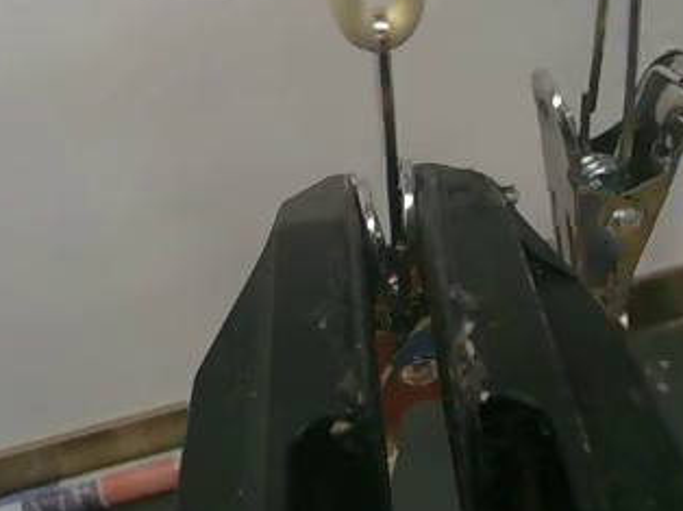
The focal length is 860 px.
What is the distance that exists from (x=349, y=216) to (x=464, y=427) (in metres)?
0.031

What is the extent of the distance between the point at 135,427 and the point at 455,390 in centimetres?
81.1

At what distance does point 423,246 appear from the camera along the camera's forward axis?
0.084 m

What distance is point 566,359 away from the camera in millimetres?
71

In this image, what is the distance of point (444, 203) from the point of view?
3.50 inches

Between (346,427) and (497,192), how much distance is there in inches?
1.38

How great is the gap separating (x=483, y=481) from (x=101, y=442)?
32.49 inches

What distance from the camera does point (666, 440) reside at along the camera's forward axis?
0.068m

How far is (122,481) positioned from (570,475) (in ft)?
2.689

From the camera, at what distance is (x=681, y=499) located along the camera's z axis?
6.5cm

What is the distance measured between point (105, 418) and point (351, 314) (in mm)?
825

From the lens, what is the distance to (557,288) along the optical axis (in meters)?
0.078

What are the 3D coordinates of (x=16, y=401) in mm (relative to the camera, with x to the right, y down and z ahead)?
(-301, 133, 809)

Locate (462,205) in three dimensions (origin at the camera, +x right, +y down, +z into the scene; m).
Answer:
(0.012, -0.005, 0.088)

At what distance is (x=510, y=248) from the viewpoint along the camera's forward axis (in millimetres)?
81

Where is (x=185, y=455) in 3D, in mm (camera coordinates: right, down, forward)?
(-12, 16, 70)

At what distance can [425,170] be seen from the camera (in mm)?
98

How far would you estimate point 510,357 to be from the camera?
0.227 feet
